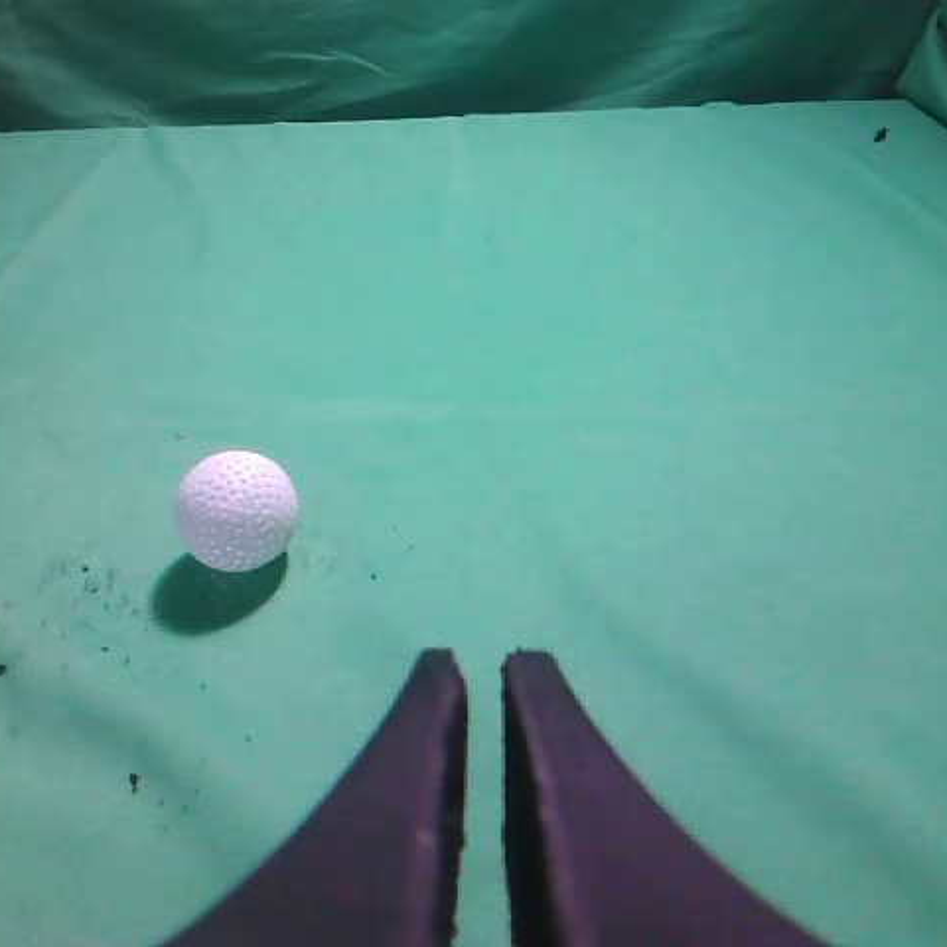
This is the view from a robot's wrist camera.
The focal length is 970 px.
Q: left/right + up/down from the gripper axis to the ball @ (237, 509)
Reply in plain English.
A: To line the gripper up with the ball @ (237, 509) in its own frame, it should move 0.072 m left and 0.075 m down.
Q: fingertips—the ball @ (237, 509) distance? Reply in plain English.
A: The ball @ (237, 509) lies roughly 0.201 m from the fingertips.
